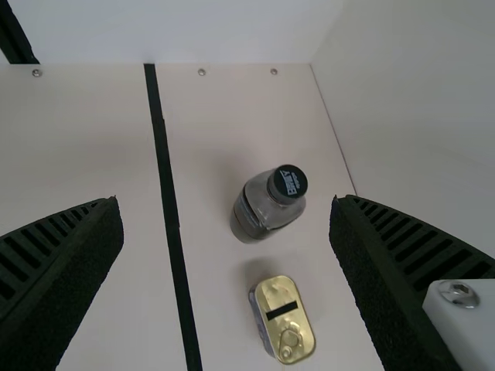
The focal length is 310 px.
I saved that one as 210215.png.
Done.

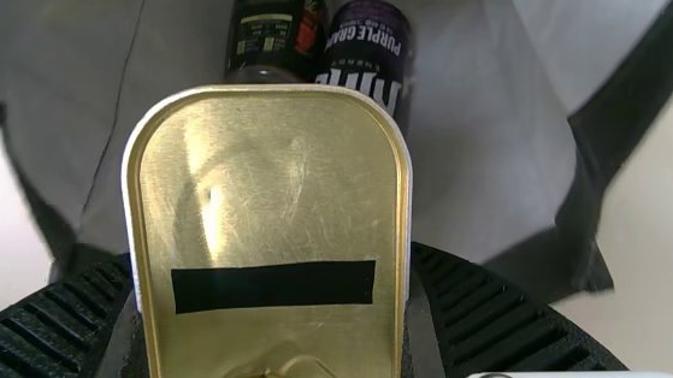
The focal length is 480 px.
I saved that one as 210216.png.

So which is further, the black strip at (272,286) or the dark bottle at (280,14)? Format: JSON {"estimate": "dark bottle"}
